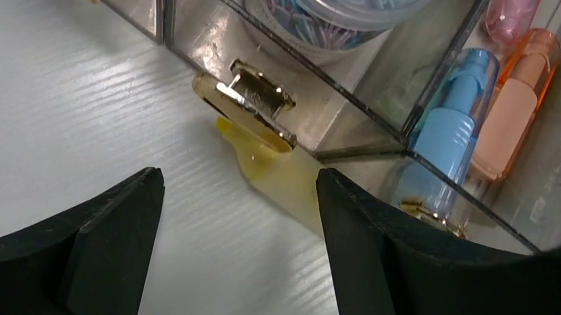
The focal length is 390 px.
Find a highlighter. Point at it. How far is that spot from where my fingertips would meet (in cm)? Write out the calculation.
Where the fingertips would meet: at (236, 175), depth ≈ 14.9 cm
Highlighter: at (527, 76), depth ≈ 17.1 cm
Ahead = object depth - fingertip depth = 17.1 - 14.9 = 2.2 cm
Right of the fingertips ≈ 12.8 cm
Down from the fingertips ≈ -4.1 cm
Total distance = √(ahead² + right² + down²) = √(2.2² + 12.8² + (-4.1)²) = 13.6 cm
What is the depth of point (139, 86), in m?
0.147
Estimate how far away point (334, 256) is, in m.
0.121
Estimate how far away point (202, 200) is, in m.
0.148
